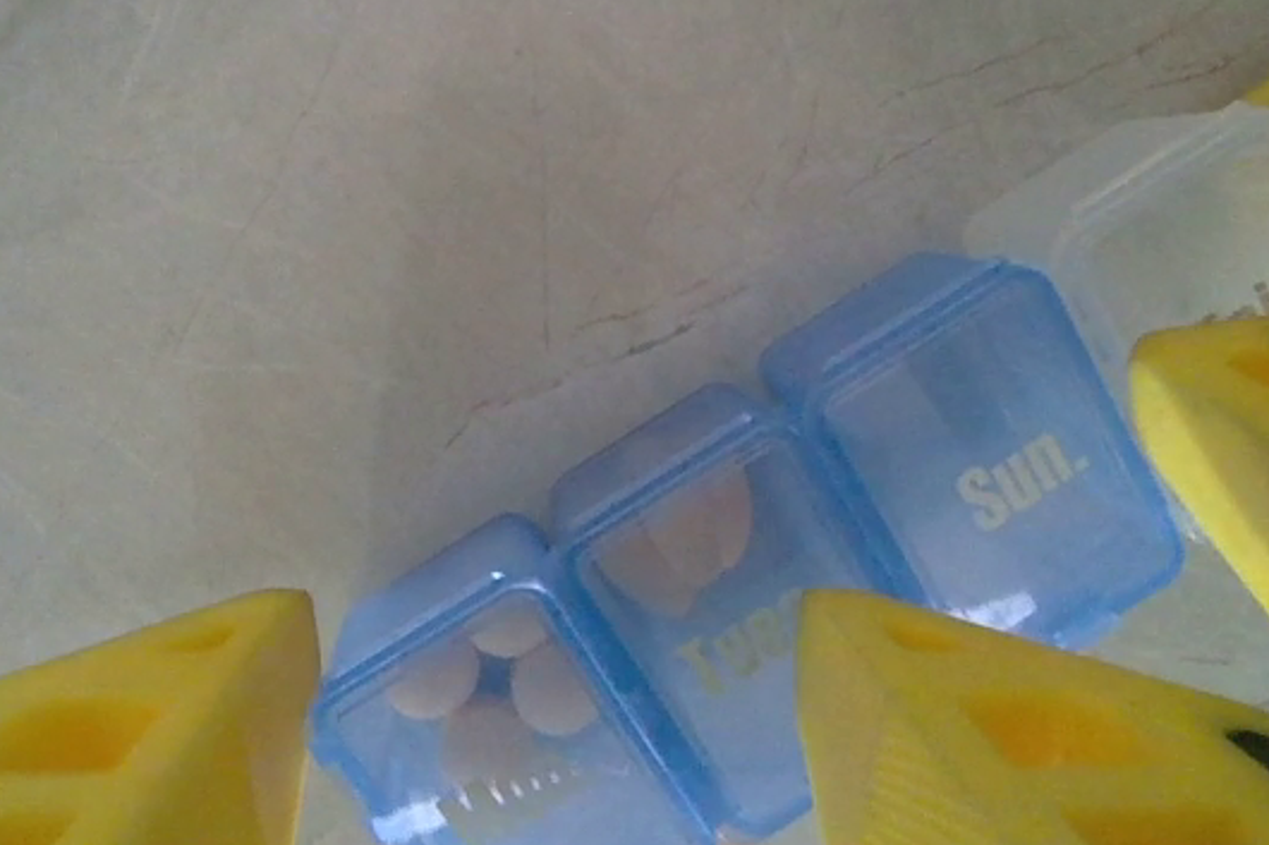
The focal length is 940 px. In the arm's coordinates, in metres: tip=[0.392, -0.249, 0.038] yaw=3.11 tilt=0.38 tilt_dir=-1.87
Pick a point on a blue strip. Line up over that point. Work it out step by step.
Blue strip: pixel (946, 475)
Where the gripper would land: (557, 641)
Gap right in the picture ≈ 0.039 m
Gap up in the picture ≈ 0.016 m
Picture right, in the arm's axes = (cos(yaw), sin(yaw)) = (cos(3.11), sin(3.11)) = (-1.000, 0.032)
Picture up, in the arm's axes = (-sin(yaw), cos(yaw)) = (-0.032, -1.000)
Move = gap right * picture right + gap up * picture up = 0.039 * (-1.000, 0.032) + 0.016 * (-0.032, -1.000) = (-0.040, -0.015) m
Target = tip + move = (0.392, -0.249) + (-0.040, -0.015) = (0.352, -0.264) m
Length of the move = sqrt((-0.040)^2 + (-0.015)^2) = 0.043 m
Already lined up (within 0.02 m)? 0.043 >= 0.02, so no
